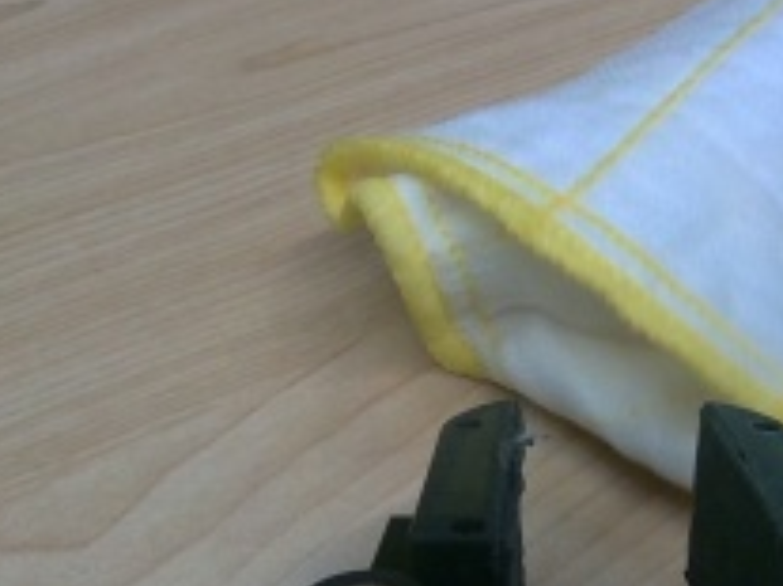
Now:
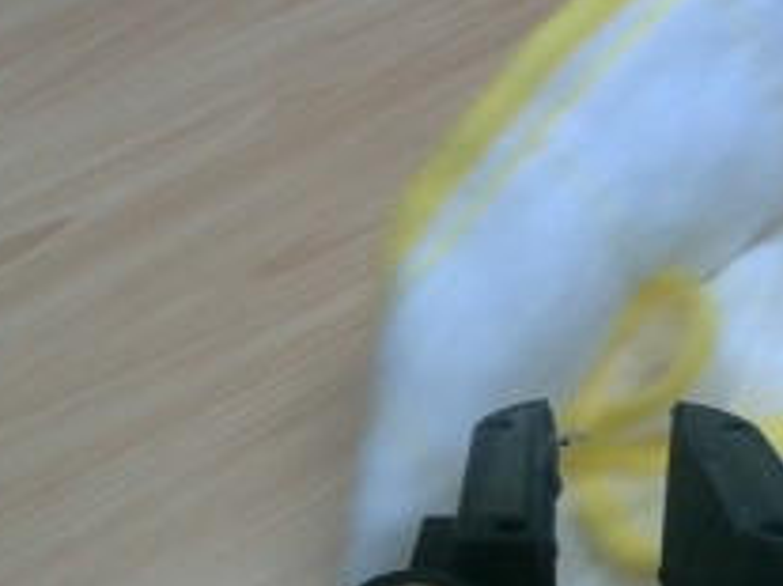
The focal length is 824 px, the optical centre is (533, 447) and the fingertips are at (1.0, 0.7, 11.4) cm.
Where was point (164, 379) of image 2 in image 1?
[130, 154]
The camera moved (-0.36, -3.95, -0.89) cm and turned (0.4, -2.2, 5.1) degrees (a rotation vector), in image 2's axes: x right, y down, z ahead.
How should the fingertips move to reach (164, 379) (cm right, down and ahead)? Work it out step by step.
Match in image 1: (130, 154)
Lens distortion: small
Corrected for the turn = (130, 154) rotated by (-0.4, 2.2, -5.1) degrees = (146, 201)
Shift in y = 201 - 379 = -178 px
Pixels from centre = 201 - 447 = -246 px
Depth = (focal length * move down - pixels from centre * move ahead) / shift = (824 * (-3.95) - (-246) * (-0.89)) / (-178) = (-3254.8 - 218.94) / (-178) = -3473.74 / (-178) = 19.5 cm
Right of the camera = (x - centre x) * depth / focal length = (164 - 533) * 19.5 / 824 = -8.7 cm
Down from the camera = (y - centre y) * depth / focal length = (379 - 447) * 19.5 / 824 = -1.6 cm
Offset = (right, down, depth) - fingertips = (-8.7, -1.6, 19.5) - (1.0, 0.7, 11.4) = (-9.7, -2.3, 8.1) cm
Between the fingers? no
